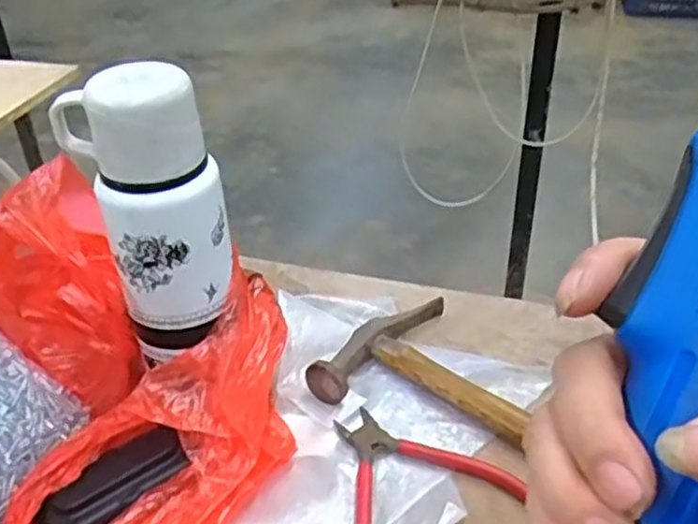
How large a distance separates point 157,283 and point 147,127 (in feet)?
0.328

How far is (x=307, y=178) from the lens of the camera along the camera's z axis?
2.299 m

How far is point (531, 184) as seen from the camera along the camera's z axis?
139.5 centimetres

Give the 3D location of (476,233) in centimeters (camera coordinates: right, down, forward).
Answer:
(36.4, -8.2, 206.4)

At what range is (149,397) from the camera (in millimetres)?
464

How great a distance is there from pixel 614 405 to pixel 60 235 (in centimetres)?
36.5

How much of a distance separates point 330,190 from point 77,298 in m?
1.930

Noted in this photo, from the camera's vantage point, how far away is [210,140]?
2.804m

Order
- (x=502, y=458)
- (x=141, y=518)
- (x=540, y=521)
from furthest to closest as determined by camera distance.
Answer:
(x=502, y=458), (x=141, y=518), (x=540, y=521)

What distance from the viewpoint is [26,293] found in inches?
20.04

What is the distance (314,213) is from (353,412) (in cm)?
178.1

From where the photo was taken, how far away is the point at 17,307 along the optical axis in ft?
1.653

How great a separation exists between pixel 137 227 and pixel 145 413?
12.0cm

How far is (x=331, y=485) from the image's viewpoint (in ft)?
1.597

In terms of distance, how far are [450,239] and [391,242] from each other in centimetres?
17.7

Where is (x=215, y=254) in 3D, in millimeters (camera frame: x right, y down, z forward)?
(-84, -5, 456)

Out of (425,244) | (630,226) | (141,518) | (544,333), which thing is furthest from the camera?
(630,226)

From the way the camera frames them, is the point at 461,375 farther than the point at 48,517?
Yes

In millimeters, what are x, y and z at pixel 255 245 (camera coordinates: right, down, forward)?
(-262, -46, 2032)

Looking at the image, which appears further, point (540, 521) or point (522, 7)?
point (522, 7)

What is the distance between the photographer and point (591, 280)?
181 mm

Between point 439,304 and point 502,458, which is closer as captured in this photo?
point 502,458

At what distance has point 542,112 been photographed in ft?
4.287
